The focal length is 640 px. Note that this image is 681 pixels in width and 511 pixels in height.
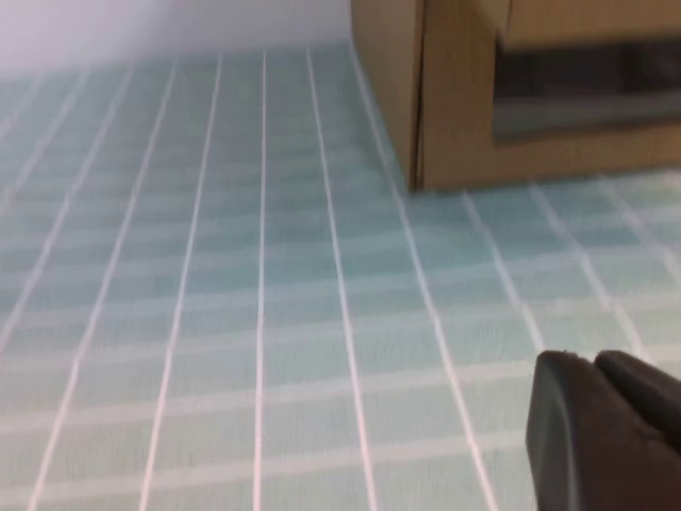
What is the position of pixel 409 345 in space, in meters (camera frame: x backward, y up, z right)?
(-0.329, -0.041, 0.038)

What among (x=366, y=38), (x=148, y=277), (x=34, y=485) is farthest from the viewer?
(x=366, y=38)

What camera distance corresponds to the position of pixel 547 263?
37.6 centimetres

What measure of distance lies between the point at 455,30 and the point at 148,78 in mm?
377

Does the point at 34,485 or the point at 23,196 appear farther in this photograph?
the point at 23,196

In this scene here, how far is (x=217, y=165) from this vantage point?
493 mm

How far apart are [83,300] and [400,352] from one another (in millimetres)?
185

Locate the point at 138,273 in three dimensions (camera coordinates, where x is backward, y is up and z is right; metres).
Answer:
(-0.391, -0.005, -0.118)

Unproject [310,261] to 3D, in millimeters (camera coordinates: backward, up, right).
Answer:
(-390, 2, -14)

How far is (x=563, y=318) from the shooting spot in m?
0.338

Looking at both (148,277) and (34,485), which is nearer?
(34,485)

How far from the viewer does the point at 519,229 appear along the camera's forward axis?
1.323 feet

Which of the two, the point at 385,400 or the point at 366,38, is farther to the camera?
the point at 366,38

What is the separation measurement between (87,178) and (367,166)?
211 mm

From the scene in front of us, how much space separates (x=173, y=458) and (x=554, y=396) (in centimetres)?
21.9

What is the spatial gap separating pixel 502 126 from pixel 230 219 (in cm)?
18.6

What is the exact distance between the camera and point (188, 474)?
27.6 centimetres

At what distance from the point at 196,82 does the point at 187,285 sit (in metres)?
0.317

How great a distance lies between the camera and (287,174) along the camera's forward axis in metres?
0.477

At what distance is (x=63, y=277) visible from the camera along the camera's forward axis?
0.392 metres

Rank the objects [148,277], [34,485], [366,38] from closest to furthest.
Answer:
[34,485]
[148,277]
[366,38]

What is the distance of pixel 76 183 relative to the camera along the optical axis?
48.3 centimetres

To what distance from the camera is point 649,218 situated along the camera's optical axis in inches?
15.93
